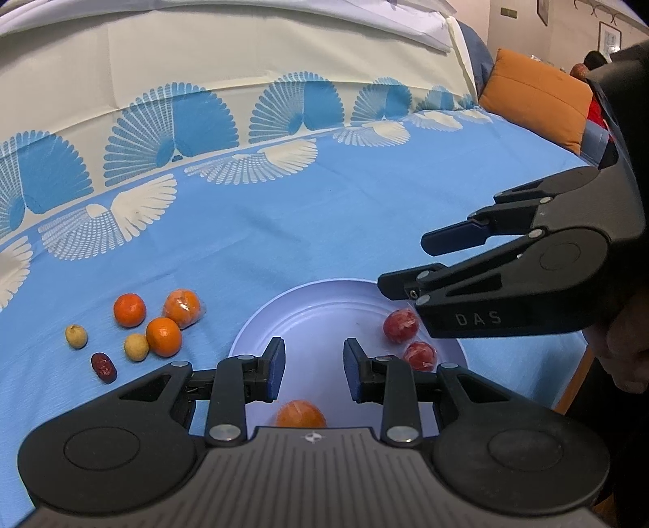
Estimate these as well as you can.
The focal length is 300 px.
* **the point at (368, 311) z distance from camera:** 29.2 centimeters
* **lens-to-point at (111, 115) distance:** 37.8 centimeters
* **dist the point at (344, 485) to the point at (368, 311):** 25.1 centimeters
* **the point at (344, 485) camera distance:** 4.5 centimeters
